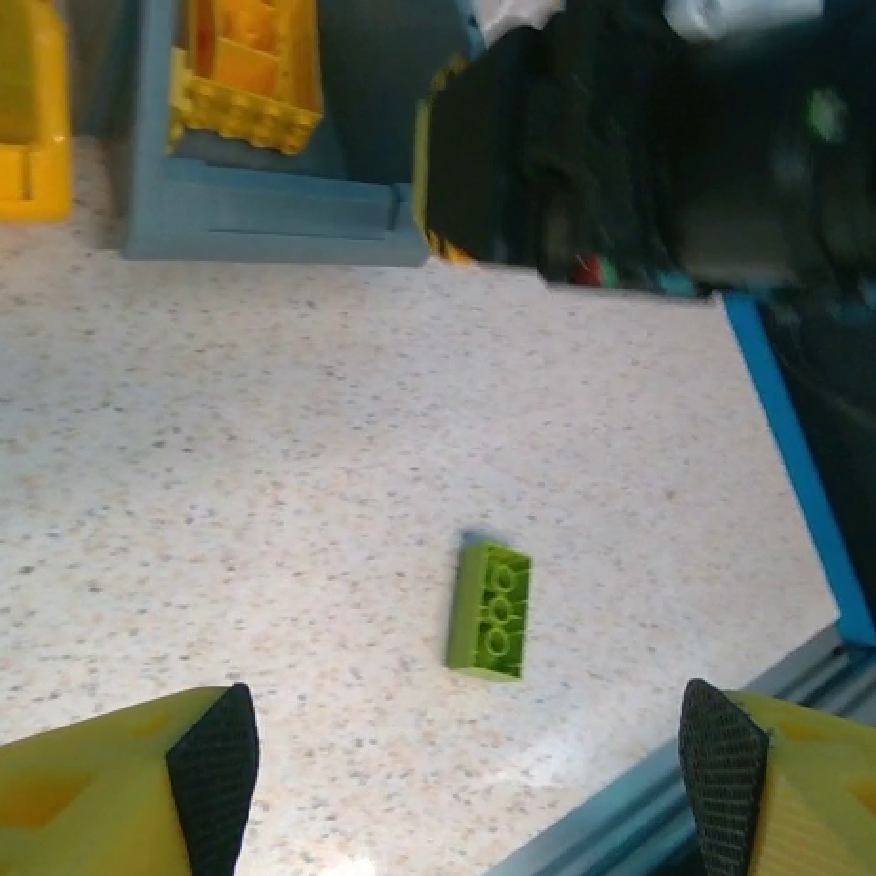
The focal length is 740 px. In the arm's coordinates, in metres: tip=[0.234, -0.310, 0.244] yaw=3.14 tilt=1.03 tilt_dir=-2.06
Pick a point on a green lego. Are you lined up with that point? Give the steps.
Green lego: pixel (492, 581)
Where the gripper would land if lowered vertically: (76, 744)
Offset right in the picture ≈ 0.172 m
Offset up in the picture ≈ 0.080 m
Picture right, in the arm's axes = (cos(yaw), sin(yaw)) = (cos(3.14), sin(3.14)) = (-1.000, 0.002)
Picture up, in the arm's axes = (-sin(yaw), cos(yaw)) = (-0.002, -1.000)
Move = offset right · picture right + offset up · picture up = 0.172 · (-1.000, 0.002) + 0.080 · (-0.002, -1.000) = (-0.172, -0.080) m
New position = tip + move = (0.234, -0.310) + (-0.172, -0.080) = (0.062, -0.390) m
Length of the move = √((-0.172)² + (-0.080)²) = 0.190 m
Lined up (within 0.02 m)? 0.190 ≥ 0.02, so no
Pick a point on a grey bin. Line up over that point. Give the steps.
Grey bin: pixel (221, 199)
Where the gripper would land if lowered vertically: (76, 744)
Offset right in the picture ≈ 0.003 m
Offset up in the picture ≈ 0.206 m
Picture right, in the arm's axes = (cos(yaw), sin(yaw)) = (cos(3.14), sin(3.14)) = (-1.000, 0.002)
Picture up, in the arm's axes = (-sin(yaw), cos(yaw)) = (-0.002, -1.000)
Move = offset right · picture right + offset up · picture up = 0.003 · (-1.000, 0.002) + 0.206 · (-0.002, -1.000) = (-0.003, -0.206) m
New position = tip + move = (0.234, -0.310) + (-0.003, -0.206) = (0.231, -0.516) m
Length of the move = √((-0.003)² + (-0.206)²) = 0.206 m
Lined up before moving (within 0.02 m)? 0.206 ≥ 0.02, so no
